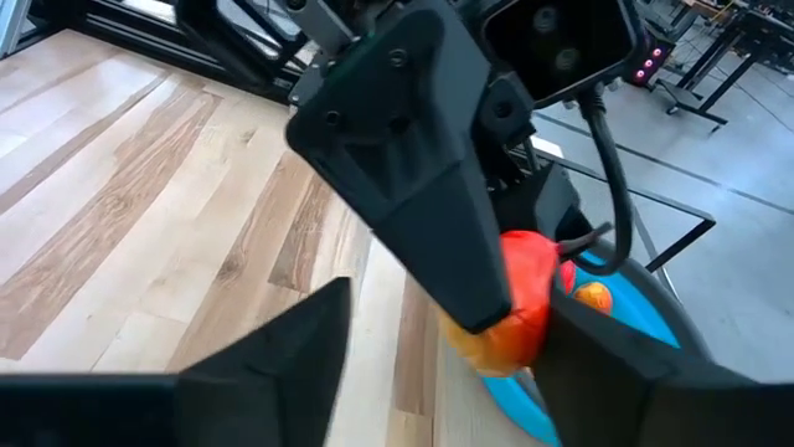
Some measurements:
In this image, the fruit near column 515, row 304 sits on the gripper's right.
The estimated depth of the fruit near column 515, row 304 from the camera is 9 centimetres.
